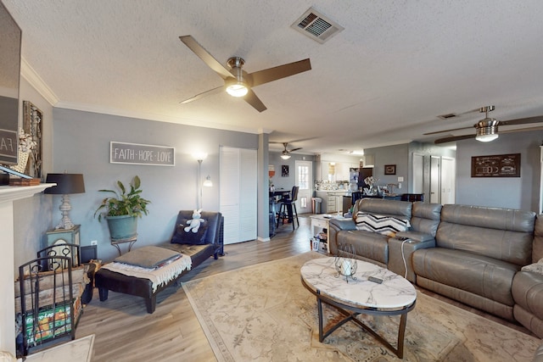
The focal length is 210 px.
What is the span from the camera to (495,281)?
204 cm

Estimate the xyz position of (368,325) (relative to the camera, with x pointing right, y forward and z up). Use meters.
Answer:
(0.88, 1.95, -1.32)

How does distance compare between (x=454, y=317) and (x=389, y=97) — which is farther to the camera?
(x=389, y=97)

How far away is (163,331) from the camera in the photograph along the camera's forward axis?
1.94 metres

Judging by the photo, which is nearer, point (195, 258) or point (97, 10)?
point (97, 10)

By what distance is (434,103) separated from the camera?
313 centimetres

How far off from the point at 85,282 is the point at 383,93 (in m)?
4.08

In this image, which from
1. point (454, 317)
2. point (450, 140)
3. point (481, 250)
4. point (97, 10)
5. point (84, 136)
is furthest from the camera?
point (450, 140)

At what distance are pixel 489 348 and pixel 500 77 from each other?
2.61 metres

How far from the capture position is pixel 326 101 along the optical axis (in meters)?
3.01

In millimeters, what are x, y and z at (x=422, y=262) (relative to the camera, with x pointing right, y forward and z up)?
(1797, 2562, -972)

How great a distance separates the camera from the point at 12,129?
4.75ft

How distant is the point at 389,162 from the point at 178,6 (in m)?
6.80

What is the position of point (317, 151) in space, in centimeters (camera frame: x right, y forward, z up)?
(176, 816, 113)

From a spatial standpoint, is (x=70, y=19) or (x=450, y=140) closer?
(x=70, y=19)

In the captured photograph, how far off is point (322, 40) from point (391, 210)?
2.83 metres

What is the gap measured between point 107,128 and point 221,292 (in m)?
3.01

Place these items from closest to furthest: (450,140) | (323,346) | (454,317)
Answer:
(323,346) → (454,317) → (450,140)

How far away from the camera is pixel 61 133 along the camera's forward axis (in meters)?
3.06

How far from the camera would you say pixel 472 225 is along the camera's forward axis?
2.67 m

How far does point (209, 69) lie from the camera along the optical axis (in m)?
2.15

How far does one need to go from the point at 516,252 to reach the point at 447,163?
6.48m

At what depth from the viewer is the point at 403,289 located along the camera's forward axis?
1684 millimetres
